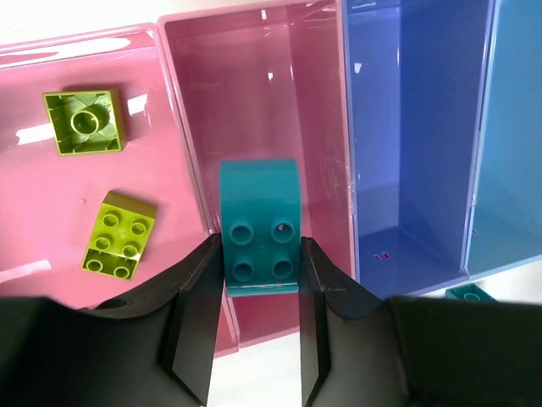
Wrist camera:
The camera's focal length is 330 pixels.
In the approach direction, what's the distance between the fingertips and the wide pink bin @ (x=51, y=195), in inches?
around 2.0 in

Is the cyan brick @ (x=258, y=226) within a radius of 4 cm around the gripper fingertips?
yes

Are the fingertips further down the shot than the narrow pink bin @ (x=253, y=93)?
yes

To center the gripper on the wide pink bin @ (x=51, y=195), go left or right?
left

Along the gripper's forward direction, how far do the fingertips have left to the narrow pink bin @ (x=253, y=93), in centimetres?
around 10.4 cm

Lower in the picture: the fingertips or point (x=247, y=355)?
point (x=247, y=355)

